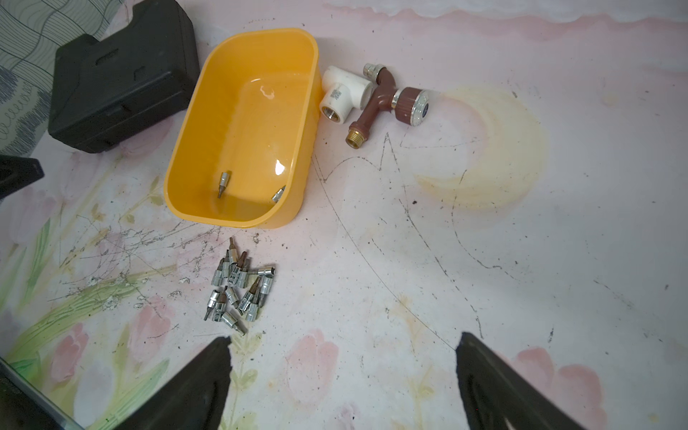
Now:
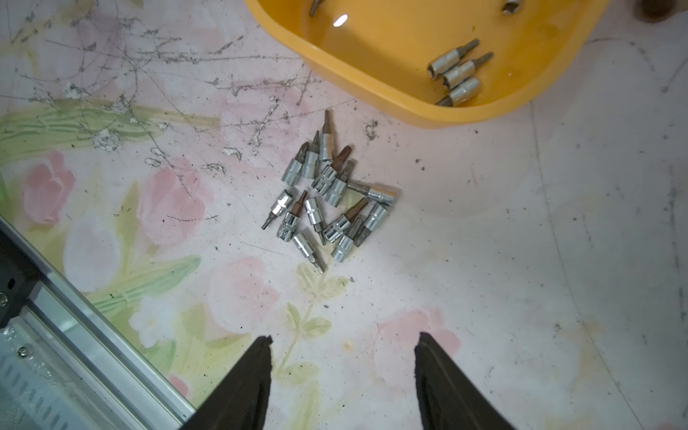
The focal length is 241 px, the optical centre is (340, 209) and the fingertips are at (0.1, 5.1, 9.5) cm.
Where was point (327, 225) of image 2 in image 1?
[240, 301]
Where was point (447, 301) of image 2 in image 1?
[321, 321]
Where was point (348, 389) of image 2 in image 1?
[279, 421]
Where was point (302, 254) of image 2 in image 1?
[230, 327]
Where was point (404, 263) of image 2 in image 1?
[291, 307]
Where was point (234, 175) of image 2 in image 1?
[186, 293]
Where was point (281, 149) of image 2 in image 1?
[211, 267]
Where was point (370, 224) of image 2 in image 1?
[264, 290]
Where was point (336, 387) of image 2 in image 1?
[271, 424]
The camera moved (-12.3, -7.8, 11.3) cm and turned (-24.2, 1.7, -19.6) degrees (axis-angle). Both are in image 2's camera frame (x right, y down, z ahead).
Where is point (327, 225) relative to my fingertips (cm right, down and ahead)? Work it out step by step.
Match in image 1: (240, 301)
Lens distortion: small
Without the rotation = (240, 301) rotated by (24.2, -1.7, 19.6) degrees = (228, 159)
Disparity in x = 228 - 327 = -99 px
Pixels from centre = 228 - 340 = -112 px
Depth = (focal length * move right - pixels from centre * move ahead) / disparity = (241 * (-12.3) - (-112) * 11.3) / (-99) = (-2964.3 - (-1265.6)) / (-99) = -1698.7 / (-99) = 17.2 cm
Right of the camera = (x - centre x) * depth / focal length = (327 - 340) * 17.2 / 241 = -0.9 cm
Down from the camera = (y - centre y) * depth / focal length = (225 - 209) * 17.2 / 241 = 1.1 cm
From the fingertips = (right, down, depth) - fingertips = (-0.9, 1.1, 17.2) - (0.1, 5.1, 9.5) = (-1.0, -4.0, 7.7) cm
Between the fingers? no
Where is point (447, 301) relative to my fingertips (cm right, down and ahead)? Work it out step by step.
Match in image 1: (321, 321)
Lens distortion: small
Without the rotation = (321, 321) rotated by (24.2, -1.7, 19.6) degrees = (299, 201)
Disparity in x = 299 - 447 = -148 px
Pixels from centre = 299 - 340 = -41 px
Depth = (focal length * move right - pixels from centre * move ahead) / disparity = (241 * (-12.3) - (-41) * 11.3) / (-148) = (-2964.3 - (-463.3)) / (-148) = -2501 / (-148) = 16.9 cm
Right of the camera ≈ 7.5 cm
Down from the camera ≈ 6.0 cm
From the fingertips = (right, down, depth) - fingertips = (7.5, 6.0, 16.9) - (0.1, 5.1, 9.5) = (7.4, 0.9, 7.4) cm
Between the fingers? no
